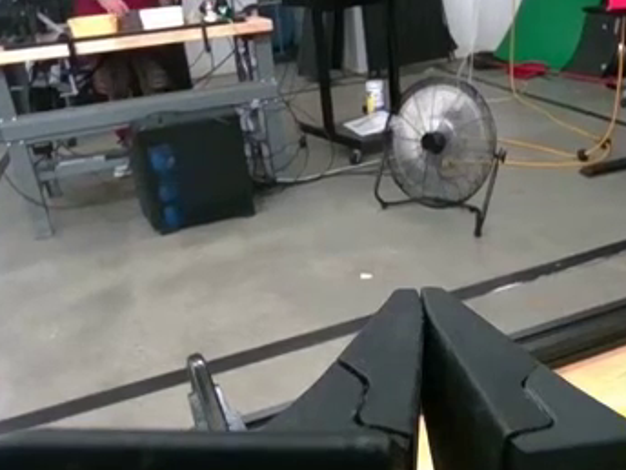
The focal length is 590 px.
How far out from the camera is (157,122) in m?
2.44

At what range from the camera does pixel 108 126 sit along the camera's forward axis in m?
2.48

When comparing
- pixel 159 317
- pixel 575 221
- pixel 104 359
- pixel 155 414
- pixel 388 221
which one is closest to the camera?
pixel 155 414

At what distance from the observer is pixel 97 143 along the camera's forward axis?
10.399 ft

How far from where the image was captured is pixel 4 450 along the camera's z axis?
0.04m

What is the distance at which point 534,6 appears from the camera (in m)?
4.39

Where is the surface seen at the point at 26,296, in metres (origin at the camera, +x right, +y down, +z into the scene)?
(-1.053, 0.223, 2.268)

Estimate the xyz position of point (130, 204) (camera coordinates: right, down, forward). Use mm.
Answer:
(-890, -151, 2968)

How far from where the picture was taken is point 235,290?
6.948 feet

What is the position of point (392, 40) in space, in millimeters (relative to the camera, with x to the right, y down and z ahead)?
(444, -1080, 3214)

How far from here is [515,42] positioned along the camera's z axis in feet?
14.98

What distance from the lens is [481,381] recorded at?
69 millimetres

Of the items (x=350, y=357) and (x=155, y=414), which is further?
(x=155, y=414)

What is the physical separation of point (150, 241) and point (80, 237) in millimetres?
342

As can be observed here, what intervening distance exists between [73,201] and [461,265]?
2.05m

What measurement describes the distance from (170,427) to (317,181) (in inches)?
65.32

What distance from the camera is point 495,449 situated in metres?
0.06

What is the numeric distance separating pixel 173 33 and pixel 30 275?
1115mm

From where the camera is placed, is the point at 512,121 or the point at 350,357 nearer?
the point at 350,357

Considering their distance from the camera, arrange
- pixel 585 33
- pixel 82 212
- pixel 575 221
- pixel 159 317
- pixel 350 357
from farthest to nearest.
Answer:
pixel 585 33 > pixel 82 212 > pixel 575 221 > pixel 159 317 > pixel 350 357

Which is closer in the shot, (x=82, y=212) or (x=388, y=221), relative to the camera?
(x=388, y=221)

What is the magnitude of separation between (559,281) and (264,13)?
1995mm

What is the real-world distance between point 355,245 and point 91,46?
4.228 feet
